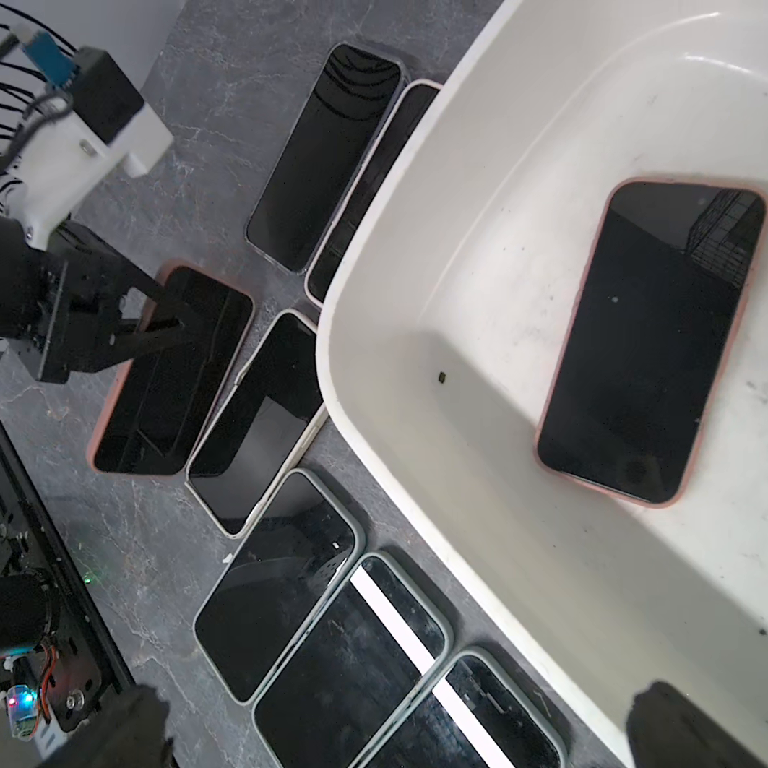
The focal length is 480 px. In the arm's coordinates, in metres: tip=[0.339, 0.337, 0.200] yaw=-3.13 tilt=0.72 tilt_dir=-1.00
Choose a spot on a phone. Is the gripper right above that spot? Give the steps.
Phone: pixel (653, 339)
Where the gripper would land: (520, 604)
Gap right in the picture ≈ 0.055 m
Gap up in the picture ≈ 0.113 m
Picture right, in the arm's axes = (cos(yaw), sin(yaw)) = (cos(-3.13), sin(-3.13)) = (-1.000, -0.012)
Picture up, in the arm's axes = (-sin(yaw), cos(yaw)) = (0.012, -1.000)
Move = gap right × picture right + gap up × picture up = 0.055 × (-1.000, -0.012) + 0.113 × (0.012, -1.000) = (-0.054, -0.114) m
Target = tip + move = (0.339, 0.337) + (-0.054, -0.114) = (0.285, 0.223) m
Distance to move = √((-0.054)² + (-0.114)²) = 0.126 m
Lined up (within 0.02 m)? 0.126 ≥ 0.02, so no
